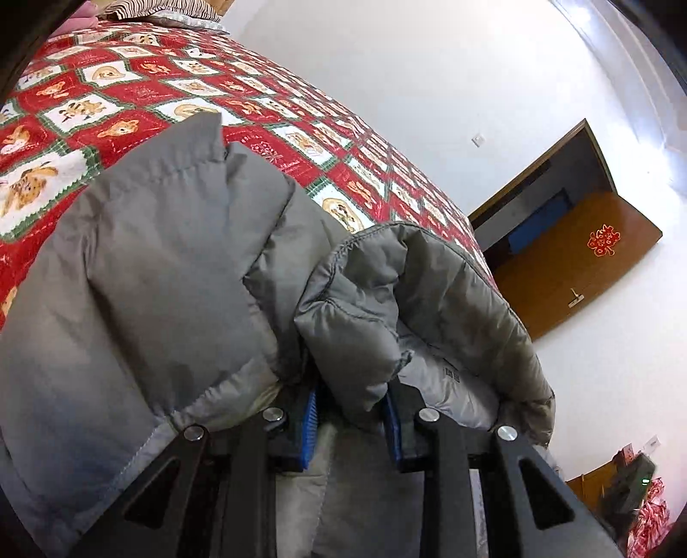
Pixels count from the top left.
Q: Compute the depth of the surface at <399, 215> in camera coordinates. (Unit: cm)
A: 36.9 cm
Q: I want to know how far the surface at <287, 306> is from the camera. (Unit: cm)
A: 10.3 cm
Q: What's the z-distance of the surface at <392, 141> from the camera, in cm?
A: 168.0 cm
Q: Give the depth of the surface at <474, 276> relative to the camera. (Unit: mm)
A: 152 mm
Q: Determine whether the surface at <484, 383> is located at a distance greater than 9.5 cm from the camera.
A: Yes
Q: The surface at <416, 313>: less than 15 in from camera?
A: Yes
